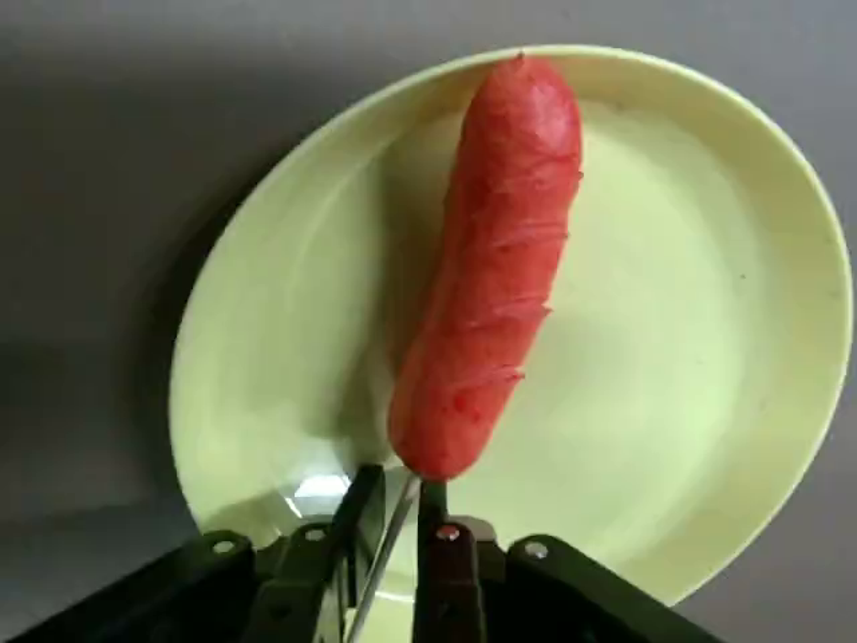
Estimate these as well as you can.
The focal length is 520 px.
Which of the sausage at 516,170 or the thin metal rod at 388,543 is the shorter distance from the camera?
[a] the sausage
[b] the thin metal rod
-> [a] the sausage
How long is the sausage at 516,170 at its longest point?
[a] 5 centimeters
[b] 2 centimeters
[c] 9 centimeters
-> [c] 9 centimeters
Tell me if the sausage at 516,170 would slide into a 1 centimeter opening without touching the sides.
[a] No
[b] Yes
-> [a] No
